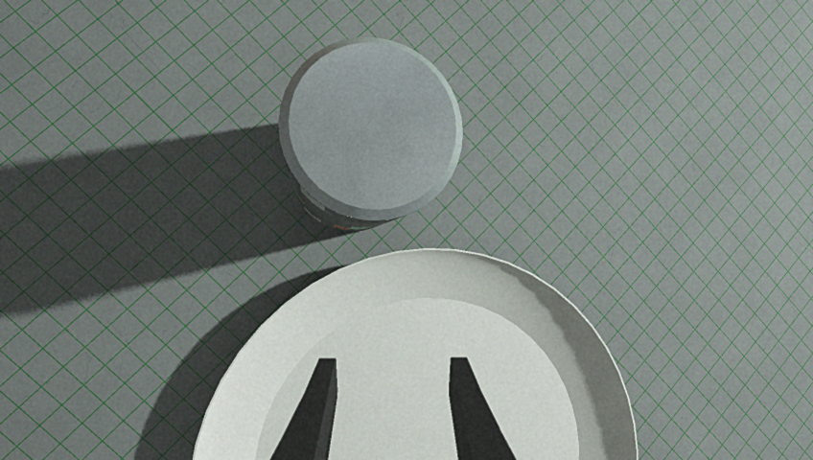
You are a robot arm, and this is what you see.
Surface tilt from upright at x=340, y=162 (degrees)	90
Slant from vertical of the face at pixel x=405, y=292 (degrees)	68
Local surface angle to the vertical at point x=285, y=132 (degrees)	46
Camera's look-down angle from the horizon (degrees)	78
